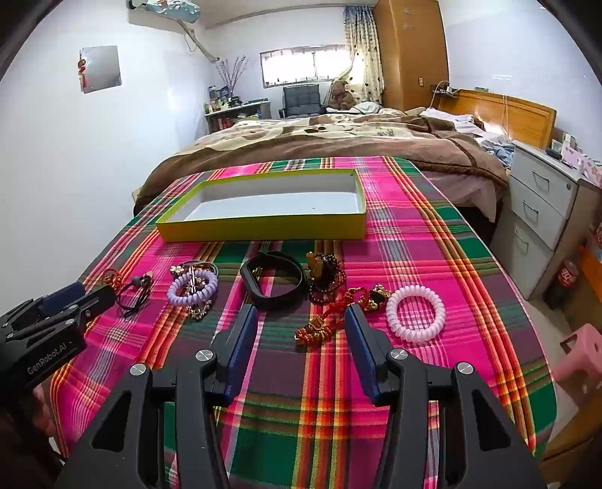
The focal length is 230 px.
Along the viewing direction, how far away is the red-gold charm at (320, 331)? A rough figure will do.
roughly 16 cm
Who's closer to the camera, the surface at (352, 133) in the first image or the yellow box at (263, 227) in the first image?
the yellow box at (263, 227) in the first image
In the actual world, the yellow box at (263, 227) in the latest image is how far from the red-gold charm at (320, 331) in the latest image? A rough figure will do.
roughly 14 cm
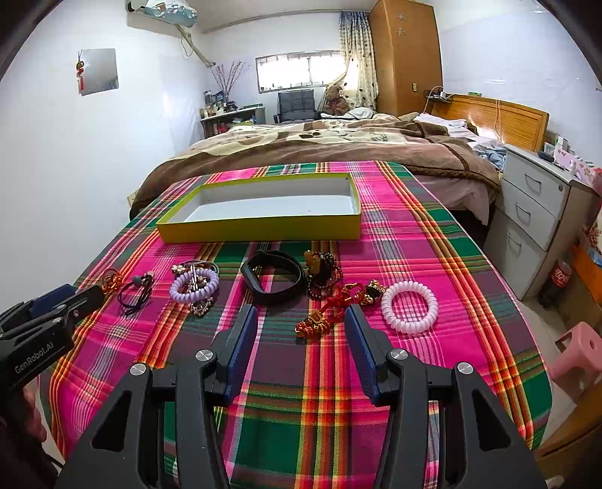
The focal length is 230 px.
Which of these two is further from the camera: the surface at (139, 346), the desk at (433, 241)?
the desk at (433, 241)
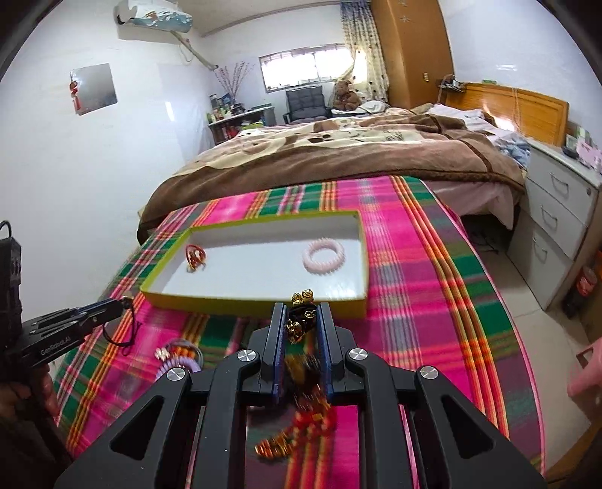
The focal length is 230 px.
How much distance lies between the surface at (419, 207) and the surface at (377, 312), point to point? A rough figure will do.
roughly 22 cm
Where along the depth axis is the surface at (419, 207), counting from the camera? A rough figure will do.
roughly 34 cm
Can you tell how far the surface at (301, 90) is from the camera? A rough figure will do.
roughly 231 cm
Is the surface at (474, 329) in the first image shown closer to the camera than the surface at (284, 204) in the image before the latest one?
yes
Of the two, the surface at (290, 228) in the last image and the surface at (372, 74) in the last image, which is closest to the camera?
the surface at (290, 228) in the last image
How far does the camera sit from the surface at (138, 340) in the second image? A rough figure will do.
roughly 17 cm
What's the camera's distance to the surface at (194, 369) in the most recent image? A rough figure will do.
roughly 18 cm
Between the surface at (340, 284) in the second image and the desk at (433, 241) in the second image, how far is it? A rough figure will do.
roughly 14 cm
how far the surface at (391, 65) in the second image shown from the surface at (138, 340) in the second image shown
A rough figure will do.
roughly 264 cm
